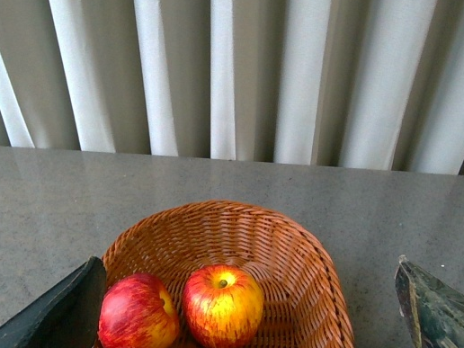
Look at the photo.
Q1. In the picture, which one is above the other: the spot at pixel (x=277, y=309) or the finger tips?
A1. the finger tips

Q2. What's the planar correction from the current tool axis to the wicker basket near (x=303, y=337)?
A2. 0.072 m right and 0.204 m down

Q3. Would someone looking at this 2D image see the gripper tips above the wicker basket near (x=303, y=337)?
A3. yes

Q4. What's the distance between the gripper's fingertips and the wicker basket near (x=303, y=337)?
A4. around 0.257 m

